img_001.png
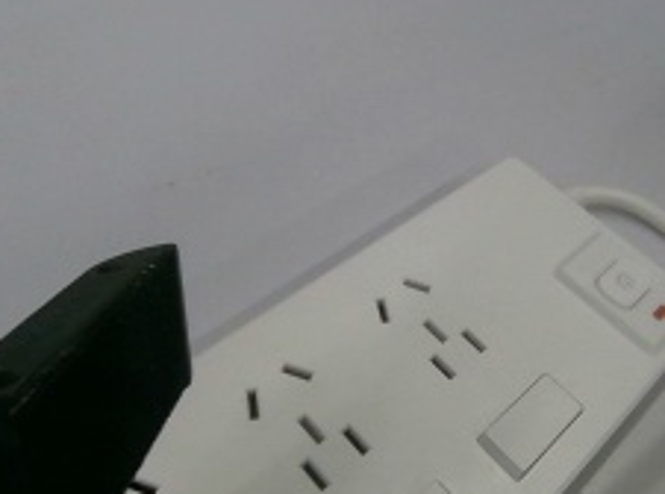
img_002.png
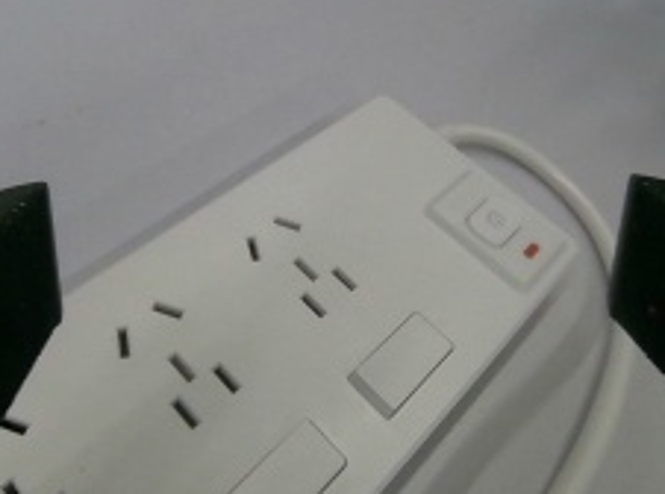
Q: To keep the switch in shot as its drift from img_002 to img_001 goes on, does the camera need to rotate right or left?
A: right
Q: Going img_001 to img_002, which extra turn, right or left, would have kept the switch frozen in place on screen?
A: left
